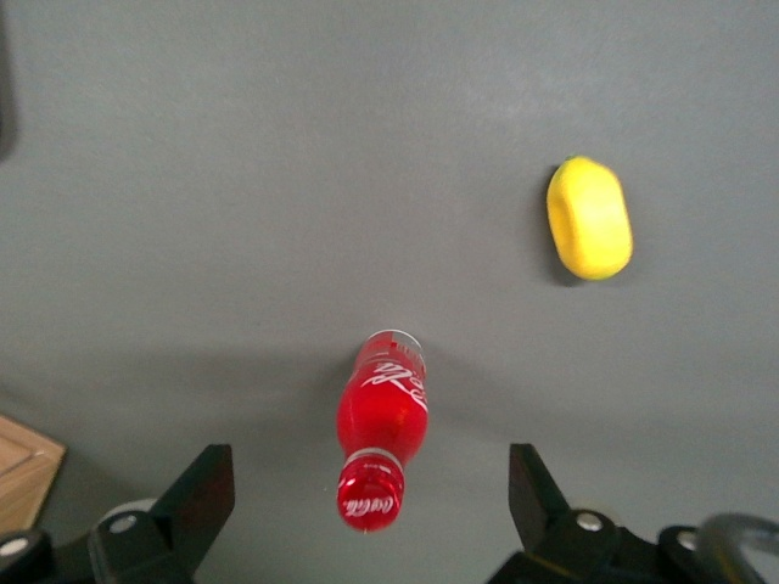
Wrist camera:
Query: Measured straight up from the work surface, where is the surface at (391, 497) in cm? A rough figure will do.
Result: 20
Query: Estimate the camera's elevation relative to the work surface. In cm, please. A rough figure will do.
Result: 35
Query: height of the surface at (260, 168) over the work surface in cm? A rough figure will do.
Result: 0
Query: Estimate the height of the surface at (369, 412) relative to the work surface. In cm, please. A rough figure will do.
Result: 15
